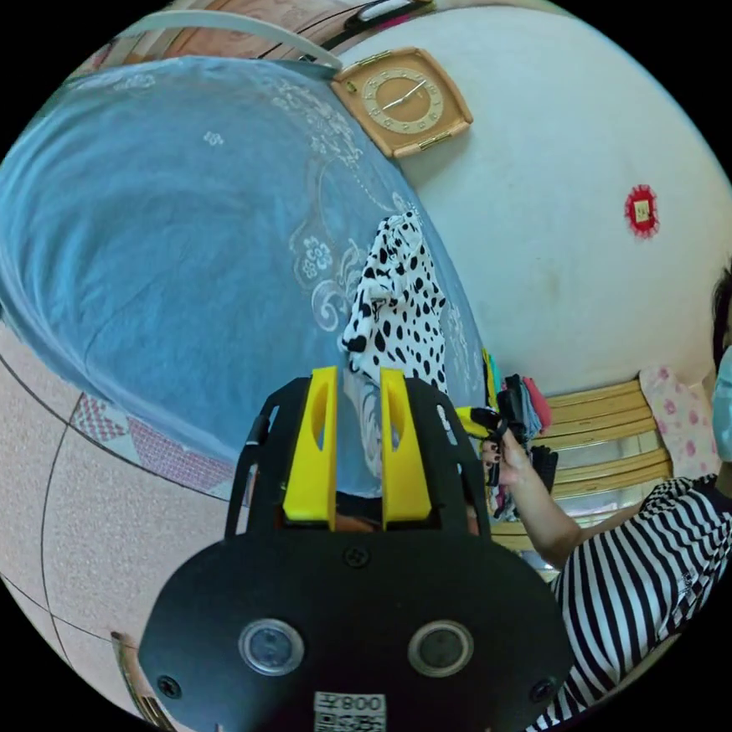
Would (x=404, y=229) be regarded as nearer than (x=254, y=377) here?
No

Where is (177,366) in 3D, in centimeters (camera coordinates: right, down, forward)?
(-12.0, -0.1, 12.1)

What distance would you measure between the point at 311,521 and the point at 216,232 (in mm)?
206

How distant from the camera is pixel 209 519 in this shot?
525mm

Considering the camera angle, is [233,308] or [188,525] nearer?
[233,308]

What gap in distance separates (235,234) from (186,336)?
10.1 cm

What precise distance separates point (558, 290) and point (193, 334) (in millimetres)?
1553

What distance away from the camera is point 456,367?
2.374ft

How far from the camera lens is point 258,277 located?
17.9cm

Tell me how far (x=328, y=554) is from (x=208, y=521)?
2.614ft

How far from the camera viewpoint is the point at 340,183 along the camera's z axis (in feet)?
1.126

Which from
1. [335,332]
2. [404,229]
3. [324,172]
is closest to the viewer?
[335,332]

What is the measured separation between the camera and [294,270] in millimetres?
217

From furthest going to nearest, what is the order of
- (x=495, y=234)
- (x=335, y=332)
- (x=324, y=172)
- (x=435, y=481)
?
(x=495, y=234), (x=324, y=172), (x=335, y=332), (x=435, y=481)

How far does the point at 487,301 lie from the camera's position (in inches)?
48.66

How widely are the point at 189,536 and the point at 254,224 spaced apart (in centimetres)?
80.9

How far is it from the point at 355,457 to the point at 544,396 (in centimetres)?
233.9

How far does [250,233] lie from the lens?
0.178m

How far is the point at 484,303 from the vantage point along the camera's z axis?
1.249 metres

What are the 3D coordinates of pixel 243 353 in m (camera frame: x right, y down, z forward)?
(-0.089, -0.010, 0.157)

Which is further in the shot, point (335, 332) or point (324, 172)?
point (324, 172)

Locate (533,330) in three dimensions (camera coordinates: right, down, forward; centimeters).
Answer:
(108.9, -24.3, 130.4)

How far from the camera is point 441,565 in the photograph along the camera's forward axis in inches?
1.65
